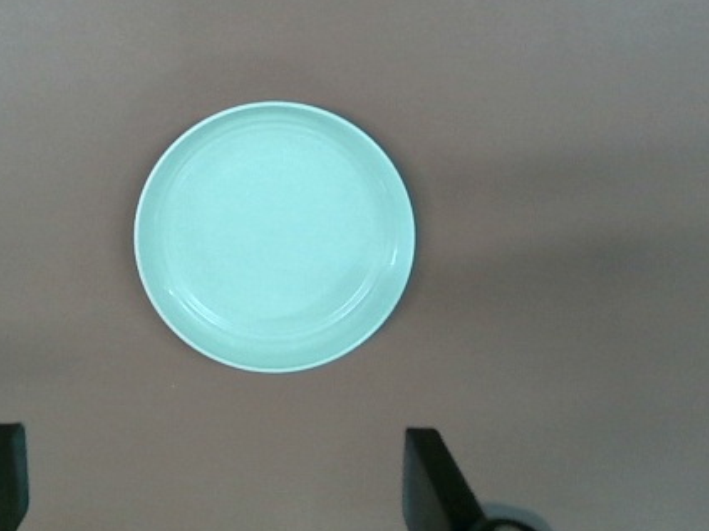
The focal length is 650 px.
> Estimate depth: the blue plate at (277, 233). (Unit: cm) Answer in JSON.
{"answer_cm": 48.1}
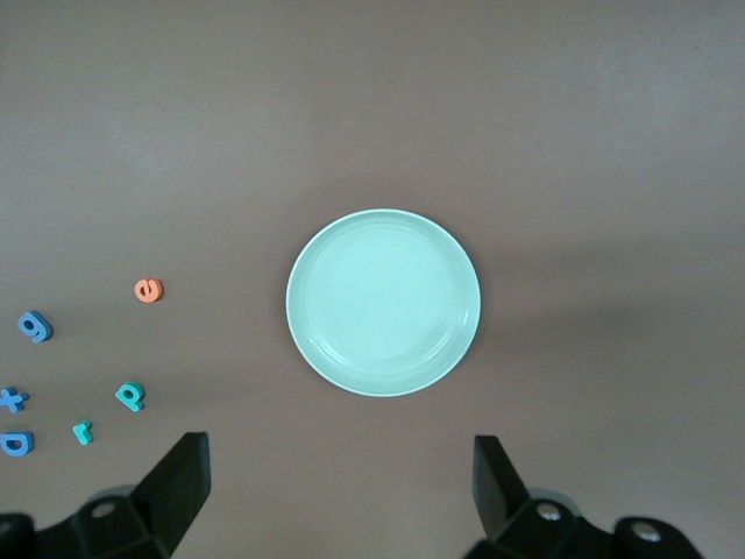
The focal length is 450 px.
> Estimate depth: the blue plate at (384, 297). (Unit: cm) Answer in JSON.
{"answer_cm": 48.1}
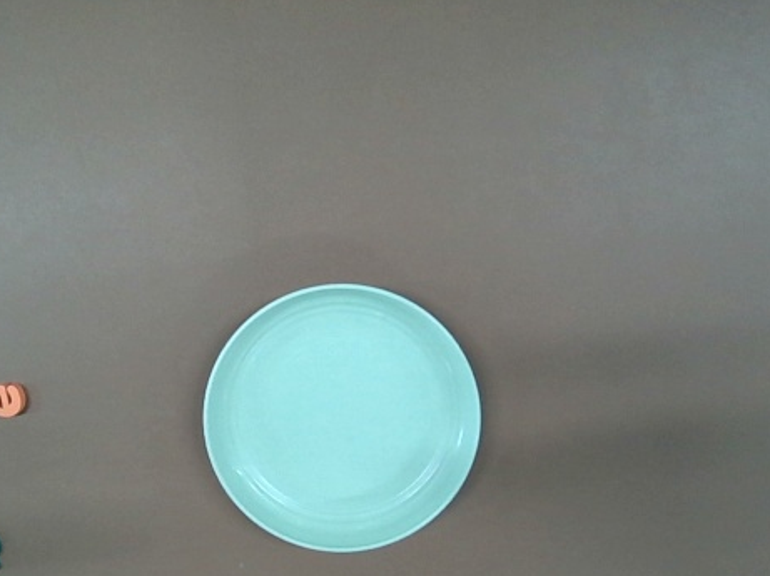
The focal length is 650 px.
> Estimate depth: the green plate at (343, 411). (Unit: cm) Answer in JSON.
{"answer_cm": 48.5}
